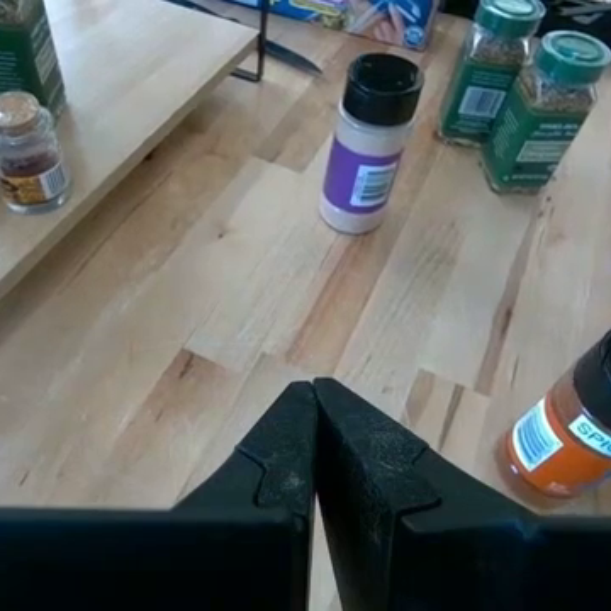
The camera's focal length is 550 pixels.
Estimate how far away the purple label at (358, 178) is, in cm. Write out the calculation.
Physical span ≈ 4.4 cm
Endpoints: (326, 173), (391, 185)
Span in pixels = √((391 - 326)² + (185 - 173)²) = 66 px
Distance from the camera = focal length · physical span / span in pixels = 550 · 4.4 / 66 = 36.7 cm
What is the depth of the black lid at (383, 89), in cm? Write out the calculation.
Physical span ≈ 4.0 cm
Endpoints: (348, 82), (417, 96)
Span in pixels = √((417 - 348)² + (96 - 82)²) = 70 px
Distance from the camera = focal length · physical span / span in pixels = 550 · 4.0 / 70 = 31.4 cm
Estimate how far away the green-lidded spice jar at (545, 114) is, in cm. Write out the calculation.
Physical span ≈ 5.3 cm
Endpoints: (510, 93), (575, 133)
Span in pixels = √((575 - 510)² + (133 - 93)²) = 76 px
Distance from the camera = focal length · physical span / span in pixels = 550 · 5.3 / 76 = 38.4 cm
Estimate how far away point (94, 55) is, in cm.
43.7
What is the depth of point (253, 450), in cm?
7.3
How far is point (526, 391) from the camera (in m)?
0.325
